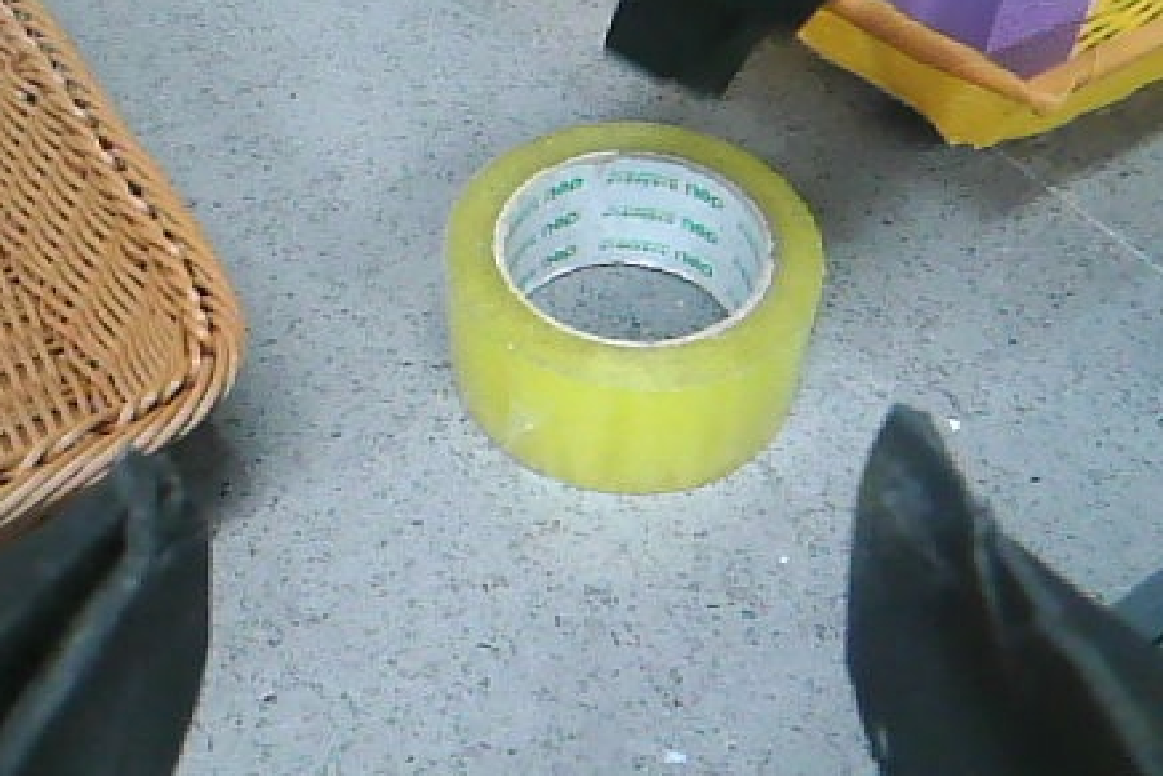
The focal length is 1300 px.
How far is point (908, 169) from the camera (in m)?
0.47
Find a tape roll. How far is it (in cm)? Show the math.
Location: (593, 409)
Opposite edges: (449, 308), (814, 308)
Apparent size = 814 − 449 = 365 px
Actual size ≈ 10.2 cm
Depth = focal length × actual size / apparent size = 1300 × 10.2 / 365 = 36.3 cm
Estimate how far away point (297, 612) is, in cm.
34.6
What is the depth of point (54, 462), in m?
0.30
